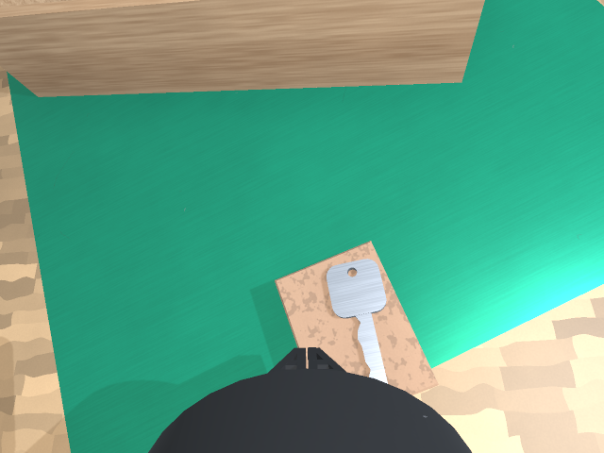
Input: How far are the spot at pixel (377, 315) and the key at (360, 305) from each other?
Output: 0.8 cm
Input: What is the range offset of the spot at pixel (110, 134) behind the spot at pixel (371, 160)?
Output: 4.0 cm
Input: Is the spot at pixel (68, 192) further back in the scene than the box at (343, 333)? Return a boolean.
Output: true
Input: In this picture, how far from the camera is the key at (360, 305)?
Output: 16.0 cm
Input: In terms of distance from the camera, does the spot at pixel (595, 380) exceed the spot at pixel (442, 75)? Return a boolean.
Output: false
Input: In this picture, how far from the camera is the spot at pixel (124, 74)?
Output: 24.2 cm
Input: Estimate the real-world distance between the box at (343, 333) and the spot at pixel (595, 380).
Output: 10.3 cm
